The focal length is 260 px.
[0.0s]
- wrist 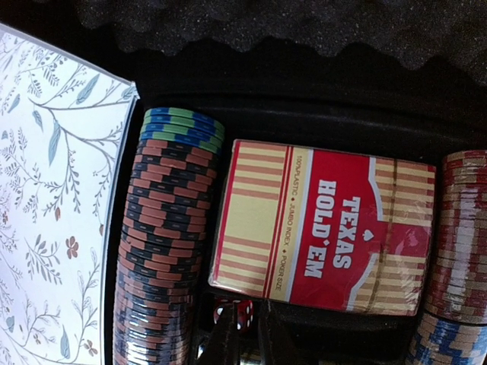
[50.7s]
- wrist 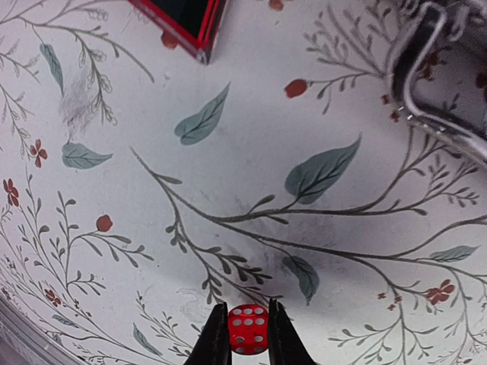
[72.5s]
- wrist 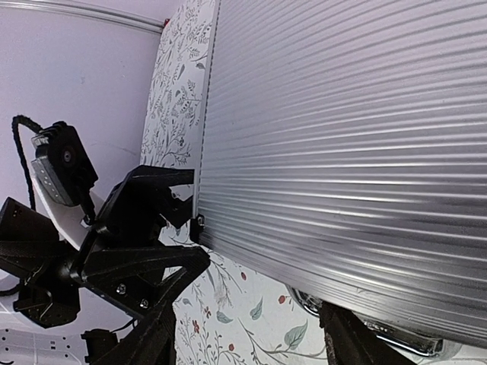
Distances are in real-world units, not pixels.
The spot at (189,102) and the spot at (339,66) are 30.2cm apart.
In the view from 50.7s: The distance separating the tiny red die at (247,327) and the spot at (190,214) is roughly 4.8cm.
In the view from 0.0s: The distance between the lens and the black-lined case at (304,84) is 9.3cm.
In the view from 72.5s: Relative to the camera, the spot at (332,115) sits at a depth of 8.0cm.
